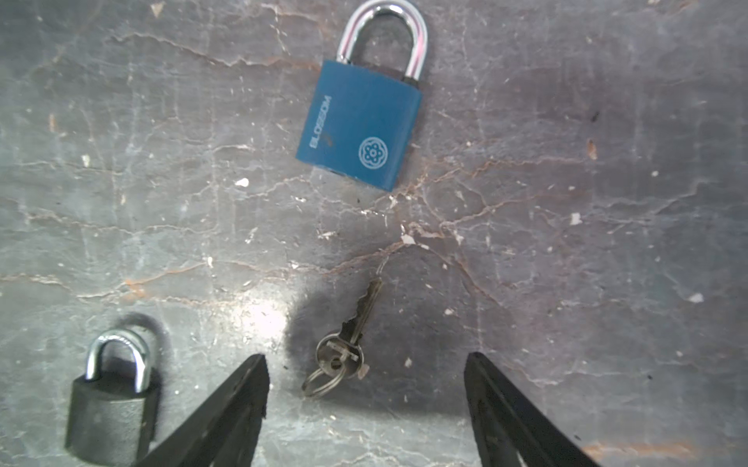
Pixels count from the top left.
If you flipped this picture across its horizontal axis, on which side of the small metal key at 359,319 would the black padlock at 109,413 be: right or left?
left
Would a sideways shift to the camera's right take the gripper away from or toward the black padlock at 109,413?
away from
